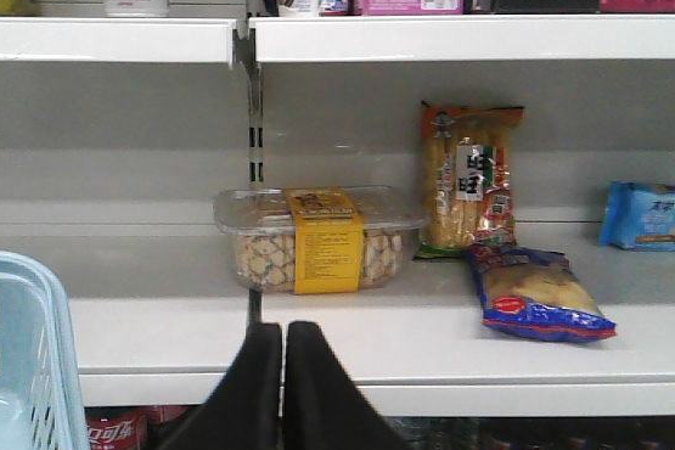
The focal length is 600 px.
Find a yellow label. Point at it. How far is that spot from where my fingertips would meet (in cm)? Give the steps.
Where the fingertips would meet: pixel (287, 365), depth ≈ 12.0 cm
Yellow label: pixel (327, 221), depth ≈ 63.4 cm
Forward = object depth - fingertip depth = 63.4 - 12.0 = 51.4 cm
Right of the fingertips ≈ 4.3 cm
Down from the fingertips ≈ -2.3 cm
Straight-line distance = √(forward² + right² + down²) = √(51.4² + 4.3² + (-2.3)²) = 51.6 cm
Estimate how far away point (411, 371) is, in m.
0.528
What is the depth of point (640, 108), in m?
0.800
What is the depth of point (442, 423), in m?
0.681
